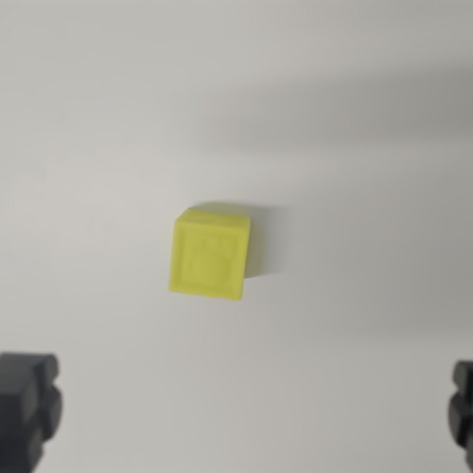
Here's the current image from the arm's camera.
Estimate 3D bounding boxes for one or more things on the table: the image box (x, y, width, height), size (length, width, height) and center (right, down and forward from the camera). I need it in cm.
- yellow cube: [169, 209, 81, 92], [5.8, 5.4, 4.7], [-1.8, 1.0, 38.6] cm

